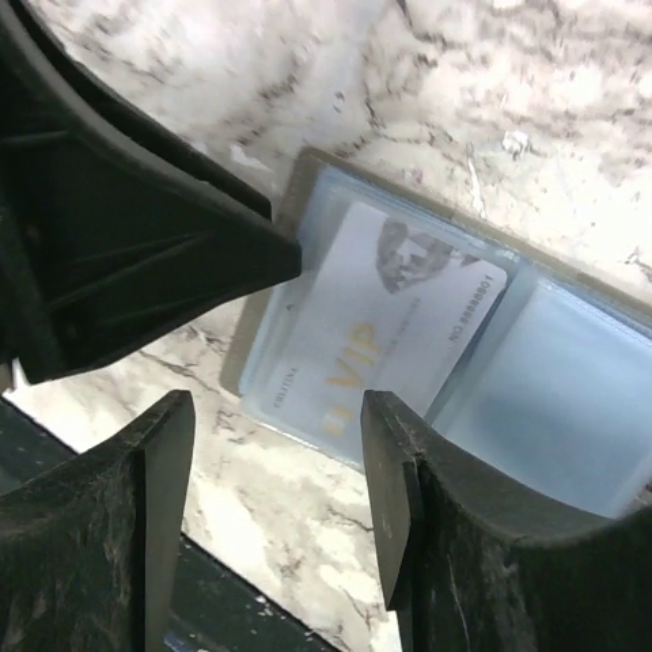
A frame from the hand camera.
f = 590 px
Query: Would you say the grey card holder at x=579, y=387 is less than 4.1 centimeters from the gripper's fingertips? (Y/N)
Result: N.
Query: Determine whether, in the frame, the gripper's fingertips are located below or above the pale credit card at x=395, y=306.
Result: Below.
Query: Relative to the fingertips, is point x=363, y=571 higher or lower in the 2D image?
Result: Lower.
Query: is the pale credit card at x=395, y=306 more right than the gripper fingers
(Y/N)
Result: Y.
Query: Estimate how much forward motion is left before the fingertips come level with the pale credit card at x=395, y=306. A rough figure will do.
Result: 5 centimeters.
